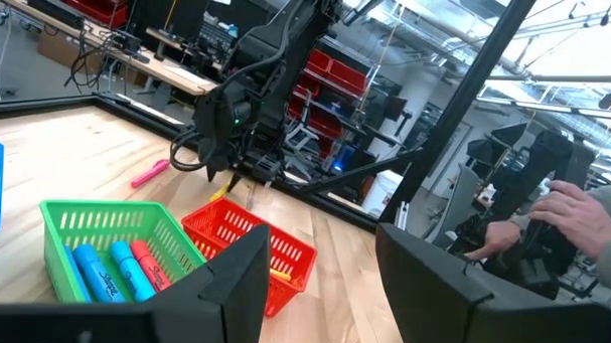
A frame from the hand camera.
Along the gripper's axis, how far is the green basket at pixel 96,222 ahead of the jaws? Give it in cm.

18.5 cm

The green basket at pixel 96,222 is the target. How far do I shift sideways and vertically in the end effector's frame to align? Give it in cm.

left: 20.5 cm, down: 8.7 cm

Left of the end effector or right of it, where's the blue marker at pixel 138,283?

left

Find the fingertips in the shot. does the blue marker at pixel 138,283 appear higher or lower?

lower

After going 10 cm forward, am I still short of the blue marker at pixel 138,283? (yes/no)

yes

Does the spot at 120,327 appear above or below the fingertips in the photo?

below

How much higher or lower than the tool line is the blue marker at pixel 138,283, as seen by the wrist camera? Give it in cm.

down: 13.0 cm

